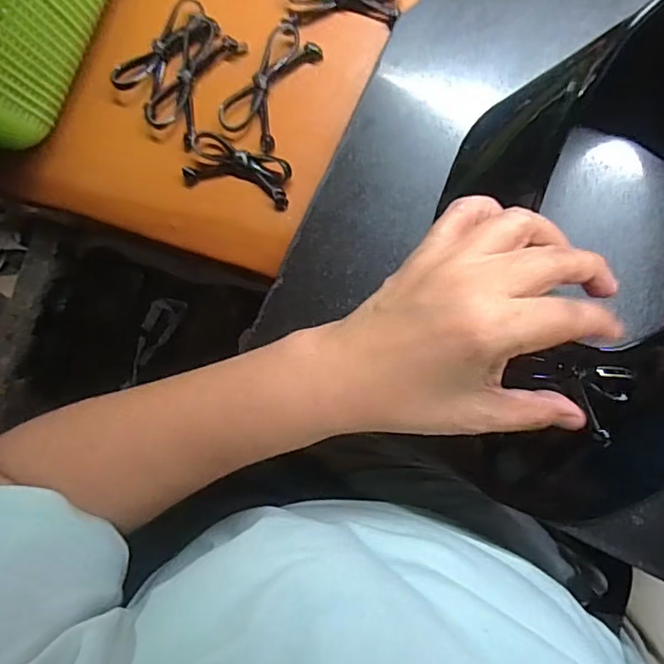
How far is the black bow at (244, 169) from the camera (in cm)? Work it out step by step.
Edges: (182, 168), (288, 197)
Physical size ≈ 7.2 cm
Size in the image = √((288 - 182)² + (197 - 168)²) = 110 px
Focal length ≈ 550 px
Distance from the camera = focal length · physical size / size in the image = 550 · 7.2 / 110 = 36.0 cm
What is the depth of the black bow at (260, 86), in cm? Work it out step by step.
Edges: (293, 22), (231, 138)
Physical size ≈ 8.6 cm
Size in the image = √((293 - 231)² + (138 - 22)²) = 132 px
Distance from the camera = focal length · physical size / size in the image = 550 · 8.6 / 132 = 35.8 cm
